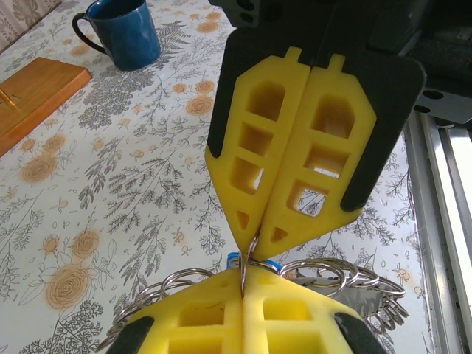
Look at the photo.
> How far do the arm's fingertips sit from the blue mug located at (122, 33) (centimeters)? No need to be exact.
43cm
